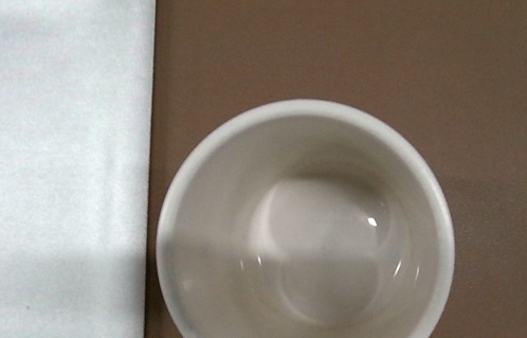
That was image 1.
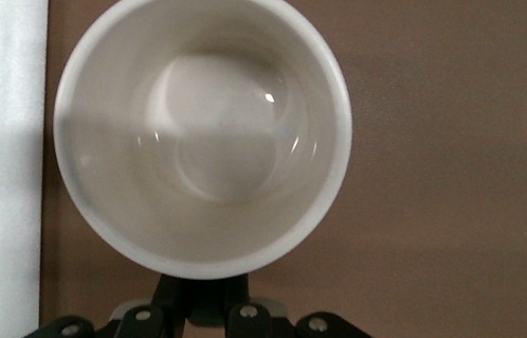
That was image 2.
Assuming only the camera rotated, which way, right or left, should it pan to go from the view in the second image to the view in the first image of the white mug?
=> left
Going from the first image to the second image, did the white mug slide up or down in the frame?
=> up
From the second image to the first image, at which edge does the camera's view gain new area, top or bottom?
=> top
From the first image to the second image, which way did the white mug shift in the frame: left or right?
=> left
